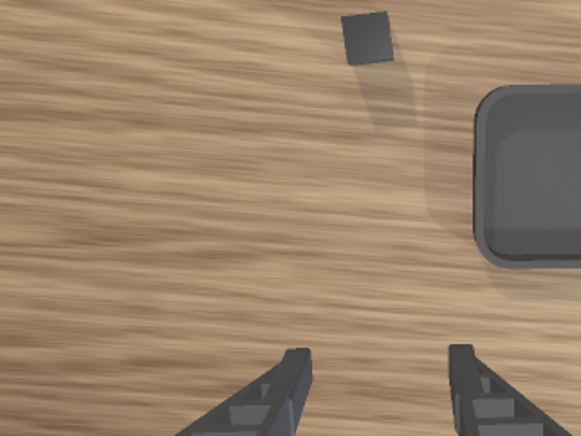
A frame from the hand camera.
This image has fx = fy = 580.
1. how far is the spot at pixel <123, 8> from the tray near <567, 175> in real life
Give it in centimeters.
Estimated: 35.2 cm.
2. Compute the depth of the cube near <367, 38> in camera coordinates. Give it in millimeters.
I'd estimate 397 mm.
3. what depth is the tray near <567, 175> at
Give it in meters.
Depth: 0.414 m.
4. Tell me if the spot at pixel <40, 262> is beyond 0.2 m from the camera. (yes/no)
Yes.
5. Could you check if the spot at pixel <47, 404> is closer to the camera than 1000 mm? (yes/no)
Yes.
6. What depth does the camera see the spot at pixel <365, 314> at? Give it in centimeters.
47.4 cm, roughly.
